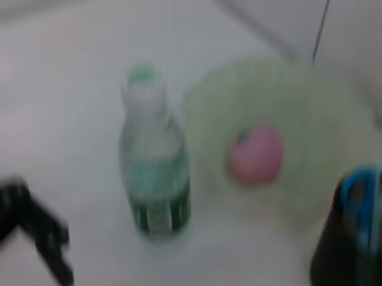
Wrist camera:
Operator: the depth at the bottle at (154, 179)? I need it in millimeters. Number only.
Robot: 297
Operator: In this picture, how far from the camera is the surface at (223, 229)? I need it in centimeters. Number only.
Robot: 39.5
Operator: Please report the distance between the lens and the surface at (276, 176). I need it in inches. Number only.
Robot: 16.2
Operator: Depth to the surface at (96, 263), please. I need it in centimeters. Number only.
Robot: 37.2
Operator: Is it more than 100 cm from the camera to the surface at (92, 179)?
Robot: no
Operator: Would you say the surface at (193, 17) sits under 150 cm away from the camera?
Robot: yes
